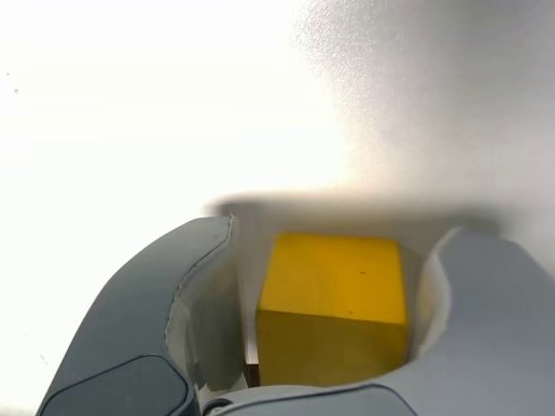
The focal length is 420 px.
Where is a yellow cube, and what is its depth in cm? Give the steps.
Position in the image: (331, 322)
Opposite edges: (258, 309), (404, 309)
Apparent size = 404 - 258 = 146 px
Real size ≈ 3.9 cm
Distance from the camera = focal length * real size / apparent size = 420 * 3.9 / 146 = 11.2 cm
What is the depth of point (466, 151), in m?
0.12
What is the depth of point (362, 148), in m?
0.12
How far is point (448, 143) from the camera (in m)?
0.12
